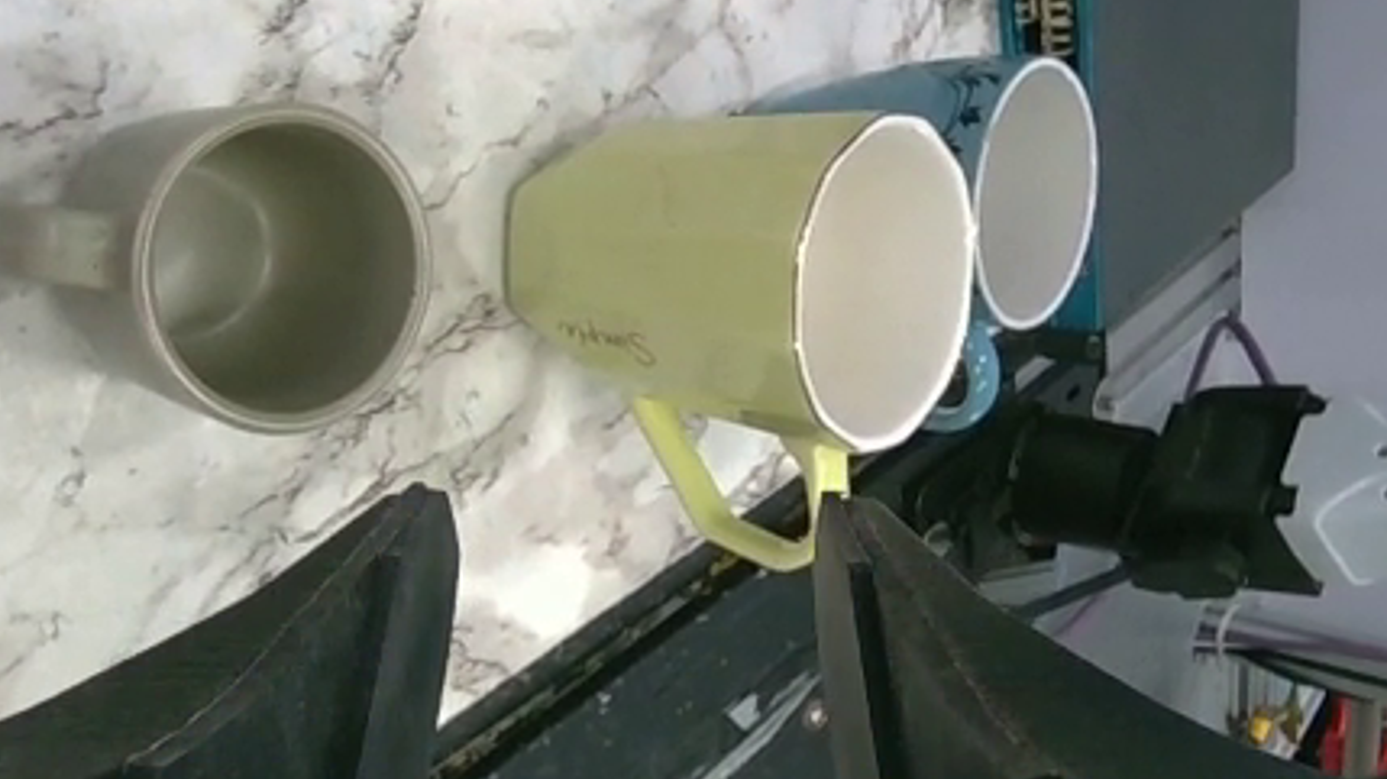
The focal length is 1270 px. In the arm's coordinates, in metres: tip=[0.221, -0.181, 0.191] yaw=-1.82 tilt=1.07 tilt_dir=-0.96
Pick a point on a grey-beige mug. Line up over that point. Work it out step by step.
Grey-beige mug: pixel (237, 250)
Going straight down, the gripper lands at: (8, 375)
Gap right in the image ≈ 0.048 m
Gap up in the image ≈ 0.025 m
Image right, in the arm's axes = (cos(yaw), sin(yaw)) = (cos(-1.82), sin(-1.82)) = (-0.247, -0.969)
Image up, in the arm's axes = (-sin(yaw), cos(yaw)) = (0.969, -0.247)
Move = gap right × image right + gap up × image up = 0.048 × (-0.247, -0.969) + 0.025 × (0.969, -0.247) = (0.012, -0.053) m
New position = tip + move = (0.221, -0.181) + (0.012, -0.053) = (0.233, -0.234) m
Length of the move = √(0.012² + (-0.053)²) = 0.054 m
Lined up already (within 0.02 m)? 0.054 ≥ 0.02, so no
